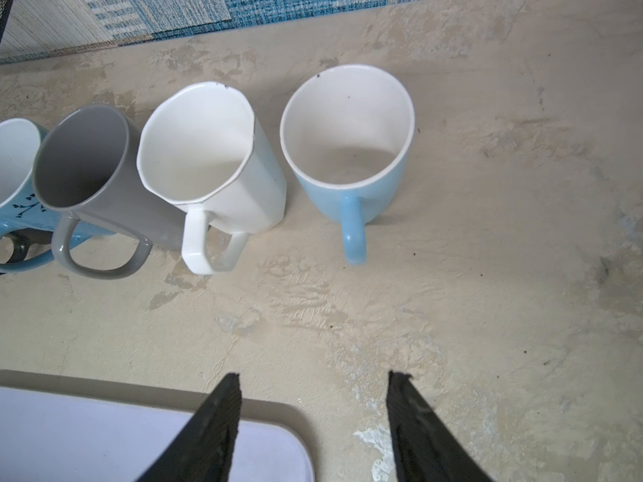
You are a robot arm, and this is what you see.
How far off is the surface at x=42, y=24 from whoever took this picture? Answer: Roughly 391 millimetres.
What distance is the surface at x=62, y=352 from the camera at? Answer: The depth is 276 millimetres.
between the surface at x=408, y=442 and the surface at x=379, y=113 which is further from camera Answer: The surface at x=379, y=113.
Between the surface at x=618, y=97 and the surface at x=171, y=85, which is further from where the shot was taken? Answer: The surface at x=171, y=85 is more distant.
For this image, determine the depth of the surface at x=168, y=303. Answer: About 270 millimetres.
